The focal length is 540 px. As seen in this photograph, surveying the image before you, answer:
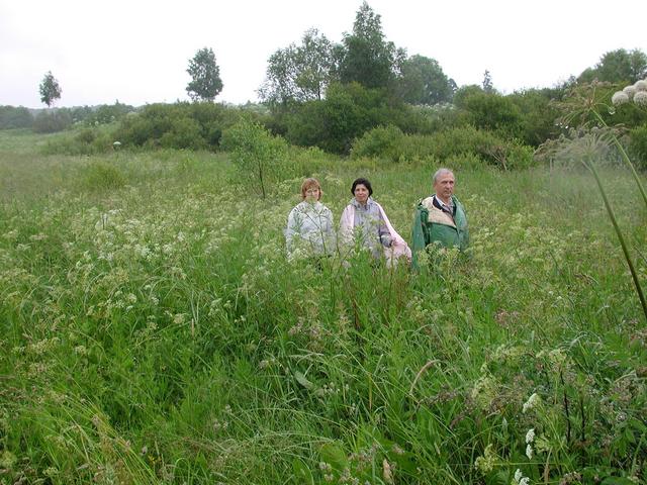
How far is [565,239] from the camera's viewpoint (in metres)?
4.69

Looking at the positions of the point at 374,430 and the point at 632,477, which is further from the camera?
the point at 374,430

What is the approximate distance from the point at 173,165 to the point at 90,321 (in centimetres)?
1852

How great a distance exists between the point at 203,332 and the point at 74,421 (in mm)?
1161

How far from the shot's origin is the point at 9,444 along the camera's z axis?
2975 mm

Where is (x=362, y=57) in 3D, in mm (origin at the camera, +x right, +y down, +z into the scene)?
(3345, -15943, 46281)

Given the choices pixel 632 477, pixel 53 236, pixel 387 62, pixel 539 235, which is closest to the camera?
pixel 632 477

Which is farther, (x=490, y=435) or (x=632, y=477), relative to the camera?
(x=490, y=435)

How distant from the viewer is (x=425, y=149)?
74.4 feet

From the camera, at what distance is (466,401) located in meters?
2.34

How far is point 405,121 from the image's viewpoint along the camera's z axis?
36688 millimetres

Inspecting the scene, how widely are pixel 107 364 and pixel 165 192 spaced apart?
28.6ft

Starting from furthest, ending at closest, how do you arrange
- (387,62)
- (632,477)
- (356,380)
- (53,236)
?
(387,62), (53,236), (356,380), (632,477)

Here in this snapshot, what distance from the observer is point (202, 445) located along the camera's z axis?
2643 mm

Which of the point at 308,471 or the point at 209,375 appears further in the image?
the point at 209,375

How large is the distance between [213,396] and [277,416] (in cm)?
41

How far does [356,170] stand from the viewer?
19.2 metres

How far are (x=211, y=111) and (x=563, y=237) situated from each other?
136ft

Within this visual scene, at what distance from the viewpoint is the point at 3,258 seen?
16.1ft

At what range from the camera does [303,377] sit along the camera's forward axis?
3.22m

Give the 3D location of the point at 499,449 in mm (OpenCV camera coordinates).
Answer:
(754, 883, 2301)

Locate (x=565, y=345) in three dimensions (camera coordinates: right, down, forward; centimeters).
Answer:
(127, 54, 281)

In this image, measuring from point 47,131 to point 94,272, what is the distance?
71.4 m
